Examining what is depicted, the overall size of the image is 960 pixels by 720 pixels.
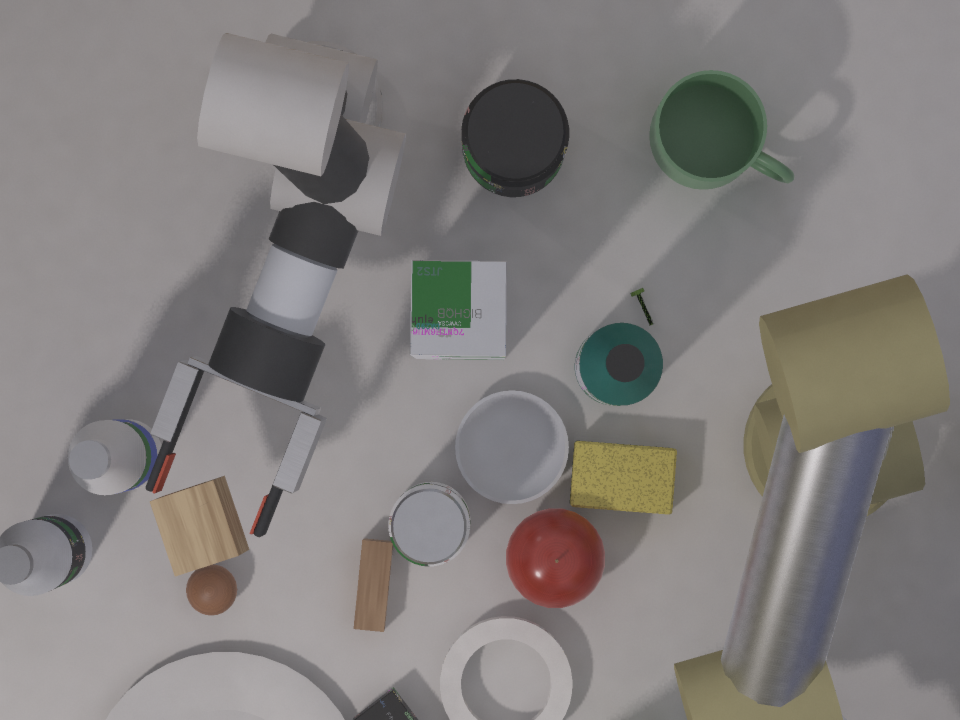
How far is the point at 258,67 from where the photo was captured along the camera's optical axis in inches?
75.69

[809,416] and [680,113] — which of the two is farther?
[680,113]

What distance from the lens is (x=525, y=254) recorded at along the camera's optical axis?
234.8cm

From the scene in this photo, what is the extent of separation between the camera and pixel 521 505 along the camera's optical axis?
7.693 feet

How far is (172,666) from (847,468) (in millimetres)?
638

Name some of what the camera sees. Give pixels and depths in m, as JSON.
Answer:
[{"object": "sponge", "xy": [623, 477], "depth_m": 2.311}]

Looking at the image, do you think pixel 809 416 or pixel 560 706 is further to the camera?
pixel 560 706

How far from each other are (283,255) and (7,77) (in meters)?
0.352

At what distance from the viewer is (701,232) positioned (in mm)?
2349

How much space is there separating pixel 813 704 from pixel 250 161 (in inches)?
26.13

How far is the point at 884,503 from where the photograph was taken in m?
2.345

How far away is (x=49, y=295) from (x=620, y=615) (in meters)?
0.555

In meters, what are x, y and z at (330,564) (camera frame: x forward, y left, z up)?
(2.344, 0.127, -0.173)

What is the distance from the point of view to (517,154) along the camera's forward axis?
221.4 centimetres

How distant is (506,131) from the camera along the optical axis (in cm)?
221.5

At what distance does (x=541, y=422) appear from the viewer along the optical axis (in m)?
2.339

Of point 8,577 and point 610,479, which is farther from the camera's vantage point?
point 610,479

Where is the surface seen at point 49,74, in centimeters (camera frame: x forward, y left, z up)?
(235.1, 36.6, 24.3)
